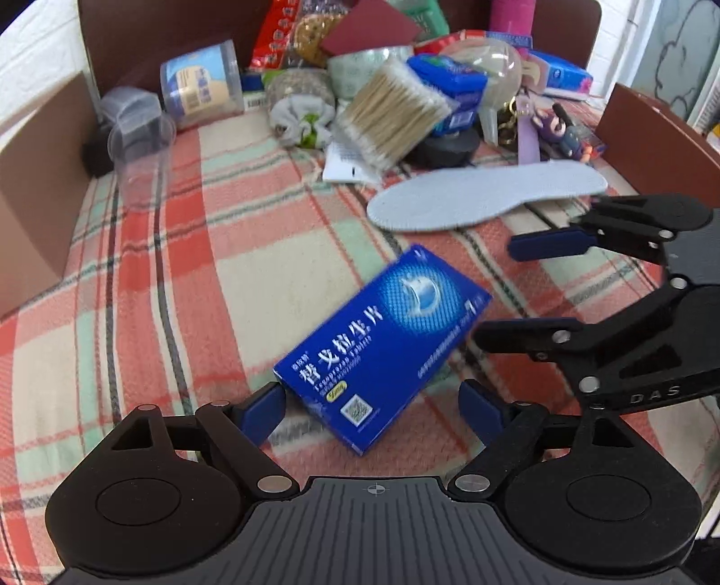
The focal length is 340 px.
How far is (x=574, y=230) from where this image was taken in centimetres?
17.0

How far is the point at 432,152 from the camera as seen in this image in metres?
0.252

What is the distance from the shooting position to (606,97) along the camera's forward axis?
61.5 centimetres

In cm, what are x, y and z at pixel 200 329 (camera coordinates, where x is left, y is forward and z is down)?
(9.9, 17.5, 1.4)

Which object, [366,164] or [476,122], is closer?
[366,164]

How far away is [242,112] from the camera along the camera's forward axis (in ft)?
1.006

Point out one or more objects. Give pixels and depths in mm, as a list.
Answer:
- plaid blanket (148, 279): 189 mm

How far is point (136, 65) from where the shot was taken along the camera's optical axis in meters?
0.240

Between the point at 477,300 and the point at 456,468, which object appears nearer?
the point at 456,468

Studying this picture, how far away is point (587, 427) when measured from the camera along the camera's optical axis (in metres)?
0.076

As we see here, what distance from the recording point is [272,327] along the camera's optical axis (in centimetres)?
17.9

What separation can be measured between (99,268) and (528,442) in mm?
279

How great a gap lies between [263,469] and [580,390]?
4.16 inches

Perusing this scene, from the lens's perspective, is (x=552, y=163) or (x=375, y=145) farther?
(x=552, y=163)

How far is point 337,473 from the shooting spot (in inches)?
5.46

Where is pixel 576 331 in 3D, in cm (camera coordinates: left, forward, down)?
(-8.3, 12.0, 1.1)

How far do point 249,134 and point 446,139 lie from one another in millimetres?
187

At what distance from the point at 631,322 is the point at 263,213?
229 mm
